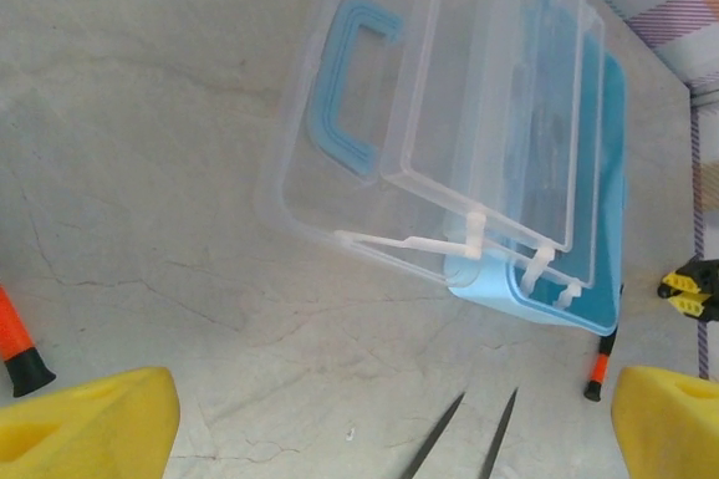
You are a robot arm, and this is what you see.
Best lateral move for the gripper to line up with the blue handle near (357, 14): left.
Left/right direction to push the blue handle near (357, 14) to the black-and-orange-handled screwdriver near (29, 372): left.
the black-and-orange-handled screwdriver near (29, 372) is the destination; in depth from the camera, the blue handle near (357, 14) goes closer
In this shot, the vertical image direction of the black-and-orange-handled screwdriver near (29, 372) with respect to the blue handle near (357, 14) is down.
